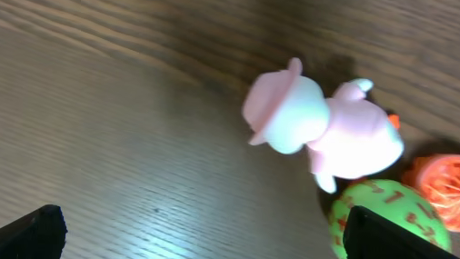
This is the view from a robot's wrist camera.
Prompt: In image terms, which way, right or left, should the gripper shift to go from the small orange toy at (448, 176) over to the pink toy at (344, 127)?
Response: left

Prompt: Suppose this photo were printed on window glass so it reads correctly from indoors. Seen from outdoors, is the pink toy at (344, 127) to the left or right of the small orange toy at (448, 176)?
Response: right

